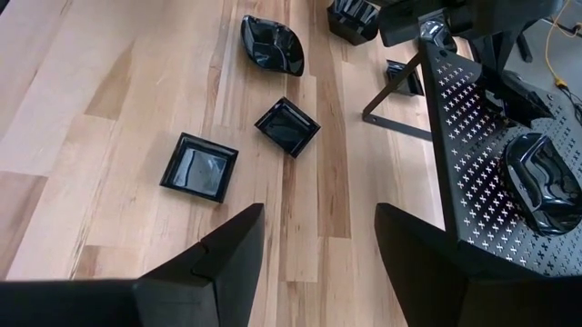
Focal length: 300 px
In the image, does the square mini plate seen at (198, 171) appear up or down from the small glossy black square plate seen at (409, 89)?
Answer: down
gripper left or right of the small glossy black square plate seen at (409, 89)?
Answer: left
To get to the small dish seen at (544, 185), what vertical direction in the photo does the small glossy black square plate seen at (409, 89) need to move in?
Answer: down
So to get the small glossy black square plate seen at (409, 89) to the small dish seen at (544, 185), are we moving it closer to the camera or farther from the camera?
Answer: closer
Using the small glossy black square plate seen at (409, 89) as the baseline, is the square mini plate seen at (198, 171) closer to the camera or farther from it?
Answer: closer
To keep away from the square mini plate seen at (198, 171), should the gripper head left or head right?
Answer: right
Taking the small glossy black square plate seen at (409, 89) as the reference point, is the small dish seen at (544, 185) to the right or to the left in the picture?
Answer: right
